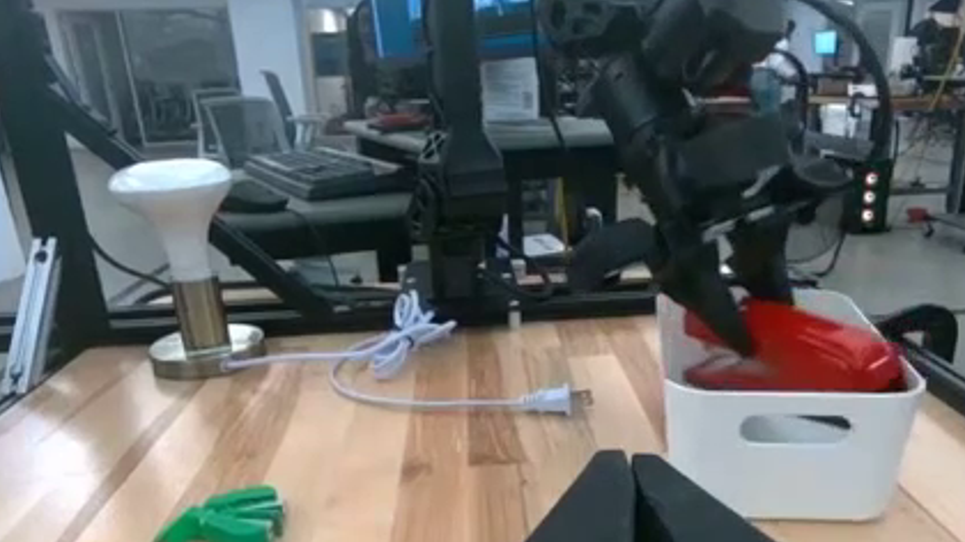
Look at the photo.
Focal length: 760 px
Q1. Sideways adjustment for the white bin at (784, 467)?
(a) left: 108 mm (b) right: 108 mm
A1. b

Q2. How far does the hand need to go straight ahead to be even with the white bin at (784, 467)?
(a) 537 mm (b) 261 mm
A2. b

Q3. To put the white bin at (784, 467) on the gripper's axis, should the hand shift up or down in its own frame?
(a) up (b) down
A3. b

